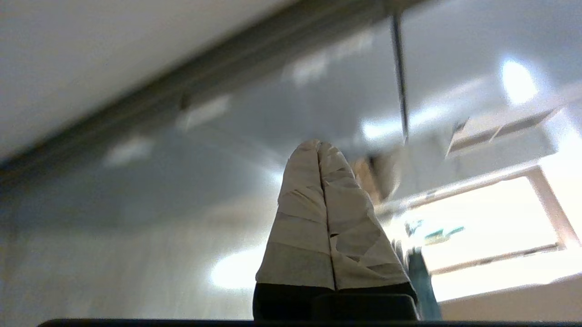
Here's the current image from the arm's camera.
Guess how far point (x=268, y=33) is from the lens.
around 14.9 inches
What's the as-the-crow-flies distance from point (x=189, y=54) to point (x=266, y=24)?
around 4.3 inches
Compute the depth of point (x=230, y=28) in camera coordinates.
around 14.3 inches
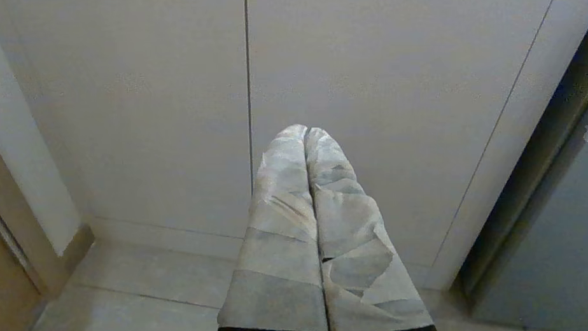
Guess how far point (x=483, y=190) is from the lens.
around 41.5 inches
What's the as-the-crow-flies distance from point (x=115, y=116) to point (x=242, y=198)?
around 15.7 inches
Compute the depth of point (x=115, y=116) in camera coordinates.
around 40.5 inches
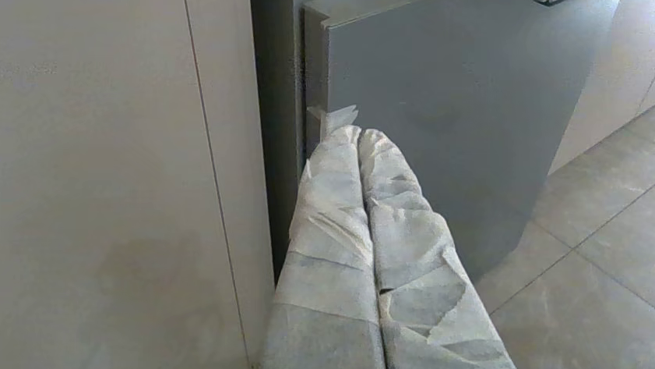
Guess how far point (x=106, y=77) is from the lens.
around 19.6 inches
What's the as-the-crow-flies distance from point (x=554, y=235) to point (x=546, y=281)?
around 6.6 inches
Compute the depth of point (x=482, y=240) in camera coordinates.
around 50.4 inches
